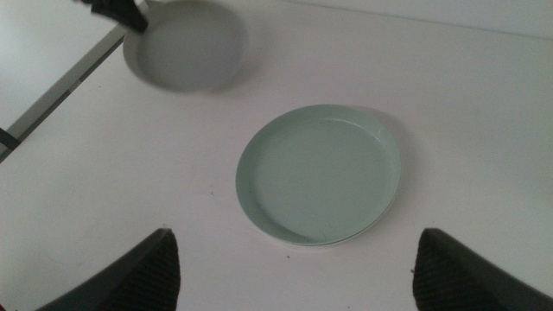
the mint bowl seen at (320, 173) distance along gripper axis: 32 cm
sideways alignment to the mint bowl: right 4 cm
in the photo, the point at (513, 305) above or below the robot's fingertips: below
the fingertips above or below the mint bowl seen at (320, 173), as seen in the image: below
